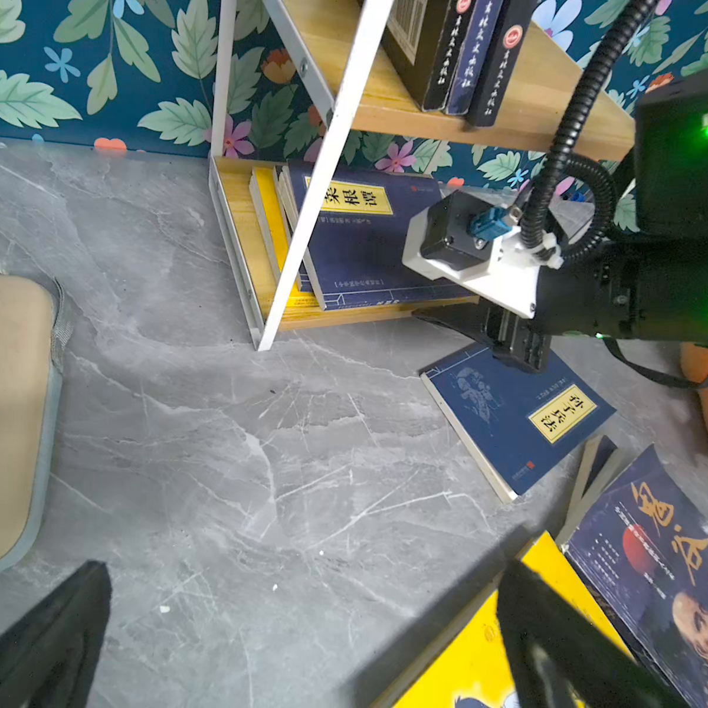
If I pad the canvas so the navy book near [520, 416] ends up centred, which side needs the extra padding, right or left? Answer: right
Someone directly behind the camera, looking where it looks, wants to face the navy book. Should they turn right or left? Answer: right
